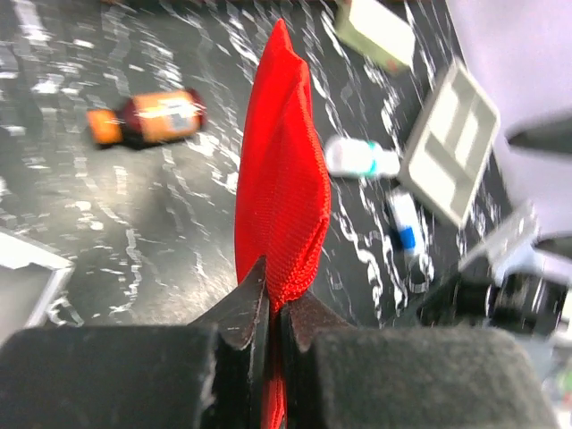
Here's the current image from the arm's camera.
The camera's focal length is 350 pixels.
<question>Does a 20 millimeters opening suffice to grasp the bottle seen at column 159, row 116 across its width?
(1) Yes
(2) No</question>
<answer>2</answer>
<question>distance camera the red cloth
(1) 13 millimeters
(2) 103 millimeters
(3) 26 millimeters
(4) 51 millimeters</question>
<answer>2</answer>
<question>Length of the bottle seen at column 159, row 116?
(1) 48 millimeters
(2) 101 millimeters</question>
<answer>2</answer>
